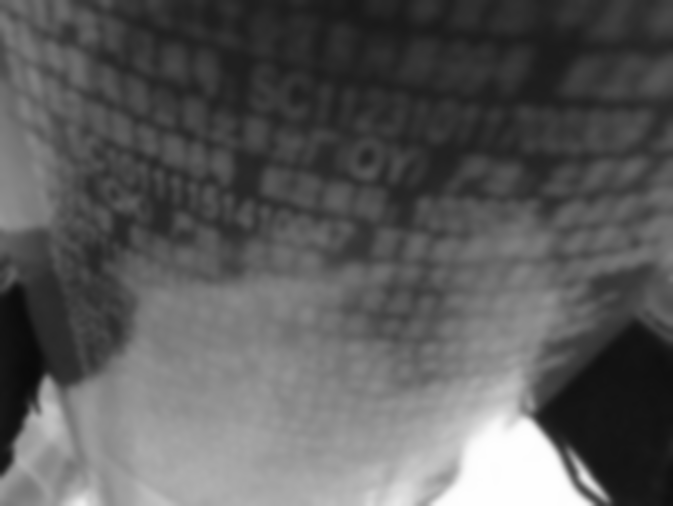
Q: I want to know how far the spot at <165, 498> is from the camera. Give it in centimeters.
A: 7.4 centimeters
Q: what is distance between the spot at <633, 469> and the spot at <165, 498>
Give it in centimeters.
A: 5.3 centimeters
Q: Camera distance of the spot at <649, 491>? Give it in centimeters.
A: 8.2 centimeters
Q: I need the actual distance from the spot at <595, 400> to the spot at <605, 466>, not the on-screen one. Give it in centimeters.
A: 0.8 centimeters
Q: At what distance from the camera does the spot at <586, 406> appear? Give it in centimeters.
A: 9.2 centimeters
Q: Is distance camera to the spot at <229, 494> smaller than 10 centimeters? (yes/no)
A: Yes
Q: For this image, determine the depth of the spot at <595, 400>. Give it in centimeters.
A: 9.1 centimeters
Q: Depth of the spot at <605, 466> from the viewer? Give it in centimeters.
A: 8.9 centimeters
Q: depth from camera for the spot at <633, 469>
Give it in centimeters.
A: 8.5 centimeters
